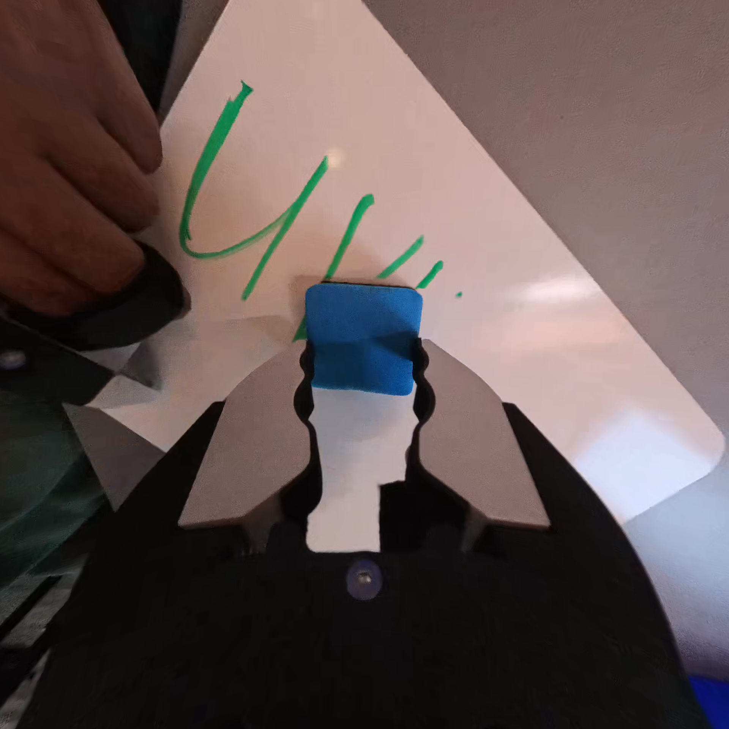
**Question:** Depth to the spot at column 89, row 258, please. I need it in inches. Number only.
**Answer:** 3.4

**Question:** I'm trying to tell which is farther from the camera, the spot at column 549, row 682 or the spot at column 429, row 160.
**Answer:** spot at column 429, row 160

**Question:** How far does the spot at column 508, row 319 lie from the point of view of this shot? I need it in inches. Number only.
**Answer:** 5.9

